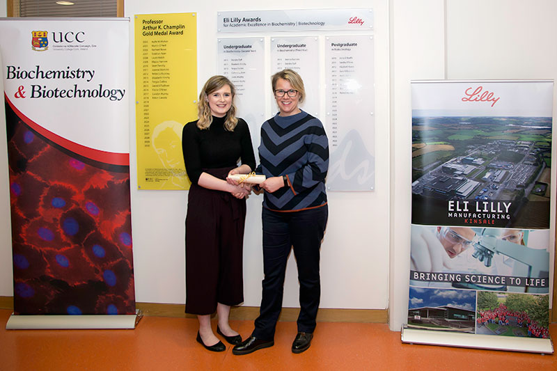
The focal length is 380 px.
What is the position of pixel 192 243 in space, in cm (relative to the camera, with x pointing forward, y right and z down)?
(242, -54, 37)

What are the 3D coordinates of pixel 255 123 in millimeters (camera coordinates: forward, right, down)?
(2779, -164, -450)

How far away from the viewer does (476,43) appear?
2605mm

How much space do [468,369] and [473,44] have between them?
2.07 meters

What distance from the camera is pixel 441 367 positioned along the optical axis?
222 centimetres

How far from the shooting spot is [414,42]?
101 inches

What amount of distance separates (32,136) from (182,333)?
177 centimetres

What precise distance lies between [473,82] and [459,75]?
0.76 feet

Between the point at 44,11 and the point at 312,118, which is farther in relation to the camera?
the point at 44,11

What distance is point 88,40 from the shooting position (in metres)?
2.71

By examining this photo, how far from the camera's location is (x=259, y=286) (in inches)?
113

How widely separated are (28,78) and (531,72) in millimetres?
3502

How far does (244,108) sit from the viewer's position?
2.78 m

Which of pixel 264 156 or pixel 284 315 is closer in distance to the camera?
pixel 264 156

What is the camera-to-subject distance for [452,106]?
2.45 m

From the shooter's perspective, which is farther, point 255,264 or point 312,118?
point 255,264

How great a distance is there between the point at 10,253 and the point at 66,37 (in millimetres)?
1726

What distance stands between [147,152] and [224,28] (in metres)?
1.06

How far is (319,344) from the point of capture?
2510 mm

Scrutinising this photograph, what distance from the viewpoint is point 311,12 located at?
2699 millimetres

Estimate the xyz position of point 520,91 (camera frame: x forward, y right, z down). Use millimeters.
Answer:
(2404, 1520, -591)
